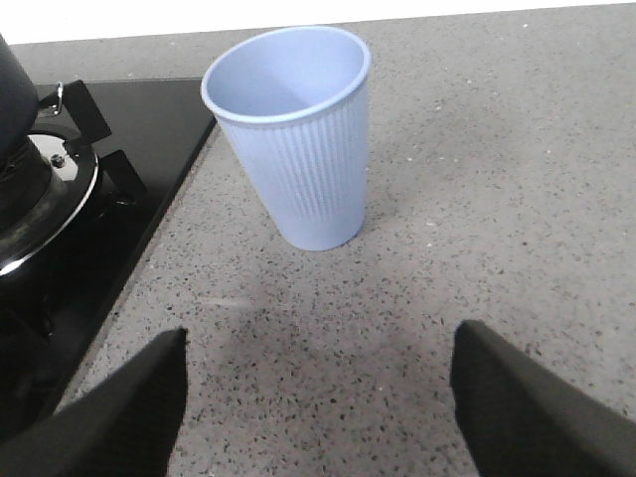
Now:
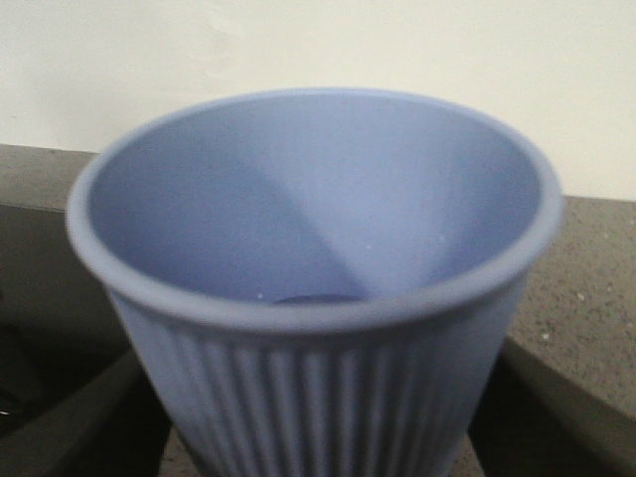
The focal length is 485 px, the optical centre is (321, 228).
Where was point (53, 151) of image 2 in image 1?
[100, 39]
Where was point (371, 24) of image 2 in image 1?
out of view
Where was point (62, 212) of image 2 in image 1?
[125, 82]
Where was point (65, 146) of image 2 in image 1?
[108, 33]
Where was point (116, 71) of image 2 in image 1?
out of view
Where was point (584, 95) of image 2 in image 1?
out of view
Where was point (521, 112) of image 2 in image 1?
out of view
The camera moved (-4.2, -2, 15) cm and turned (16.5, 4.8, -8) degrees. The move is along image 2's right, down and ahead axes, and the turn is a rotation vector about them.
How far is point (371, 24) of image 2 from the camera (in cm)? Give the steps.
Same point in image 1: out of view, so can't triangulate
Depth by eye ~ 33.0 cm
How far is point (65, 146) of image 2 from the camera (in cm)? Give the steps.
Same point in image 1: (108, 33)
Lens distortion: small
Without the rotation = (108, 33) rotated by (-16.5, -4.8, 8) degrees = (96, 149)
Parallax in x = 96 - 65 = 31 px
Pixels from centre = 96 - 321 = -225 px
Depth = (focal length * move right - pixels from centre * move ahead) / parallax = (485 * (-4.2) - (-225) * 15) / 31 = (-2037 - (-3375)) / 31 = 1338 / 31 = 43.2 cm
